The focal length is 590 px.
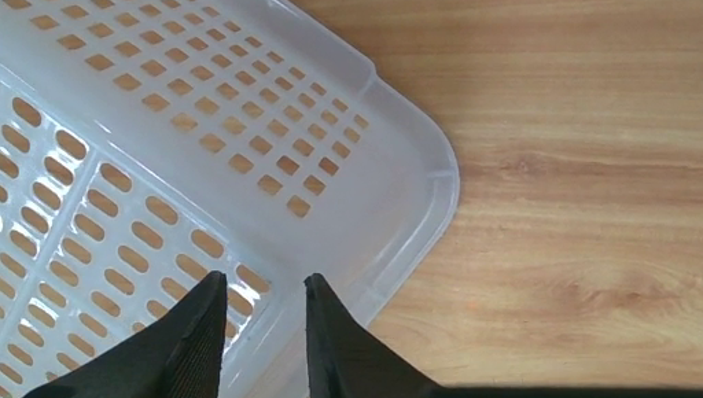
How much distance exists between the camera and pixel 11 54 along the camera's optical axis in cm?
15.4

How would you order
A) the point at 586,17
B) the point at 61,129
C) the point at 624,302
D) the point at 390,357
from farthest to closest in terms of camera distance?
1. the point at 624,302
2. the point at 586,17
3. the point at 61,129
4. the point at 390,357

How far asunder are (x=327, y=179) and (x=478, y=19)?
9.2 centimetres

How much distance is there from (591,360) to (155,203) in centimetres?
19.9

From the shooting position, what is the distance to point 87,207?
0.168 m

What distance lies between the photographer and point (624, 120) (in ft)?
0.770

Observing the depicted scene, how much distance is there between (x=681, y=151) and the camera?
0.235m

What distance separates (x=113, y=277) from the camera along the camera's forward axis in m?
0.177

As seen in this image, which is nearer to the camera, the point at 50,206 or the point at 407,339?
the point at 50,206

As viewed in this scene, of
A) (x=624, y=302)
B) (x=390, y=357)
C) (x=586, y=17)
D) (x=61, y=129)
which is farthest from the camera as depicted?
(x=624, y=302)

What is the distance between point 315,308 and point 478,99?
0.149m

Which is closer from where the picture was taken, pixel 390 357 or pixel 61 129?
pixel 390 357

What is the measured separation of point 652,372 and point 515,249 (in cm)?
7.9

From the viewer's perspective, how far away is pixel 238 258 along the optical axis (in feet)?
0.530

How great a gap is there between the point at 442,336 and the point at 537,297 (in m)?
0.044

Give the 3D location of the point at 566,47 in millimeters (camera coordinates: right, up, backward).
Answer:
(79, 57, -230)

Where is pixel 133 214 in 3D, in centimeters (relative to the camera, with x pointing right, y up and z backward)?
(-6.4, -0.5, -16.7)

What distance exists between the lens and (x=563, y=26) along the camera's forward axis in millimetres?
228

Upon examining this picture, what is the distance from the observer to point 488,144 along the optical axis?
24.4cm

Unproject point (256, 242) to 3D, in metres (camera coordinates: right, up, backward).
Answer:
(-0.027, -0.012, -0.160)

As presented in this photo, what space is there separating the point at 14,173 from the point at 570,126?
199 millimetres

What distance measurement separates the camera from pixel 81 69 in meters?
0.161

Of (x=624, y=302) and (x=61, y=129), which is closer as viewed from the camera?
(x=61, y=129)
